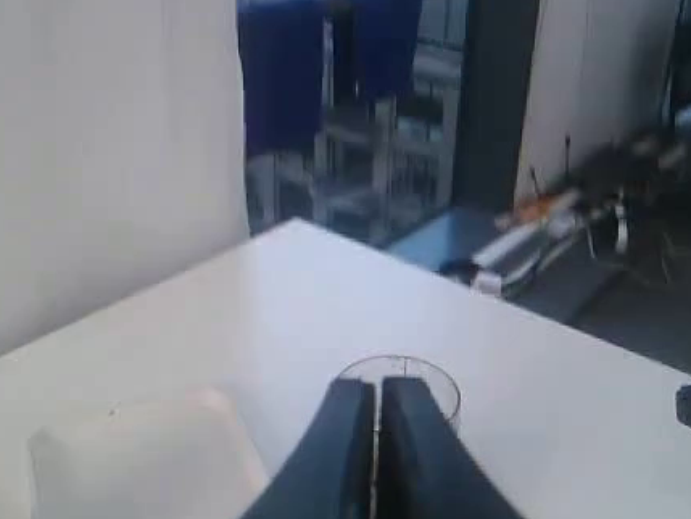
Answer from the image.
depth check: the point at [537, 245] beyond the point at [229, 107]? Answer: yes
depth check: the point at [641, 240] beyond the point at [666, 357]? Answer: yes
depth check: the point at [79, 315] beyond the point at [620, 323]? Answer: no
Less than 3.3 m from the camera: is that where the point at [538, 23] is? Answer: yes
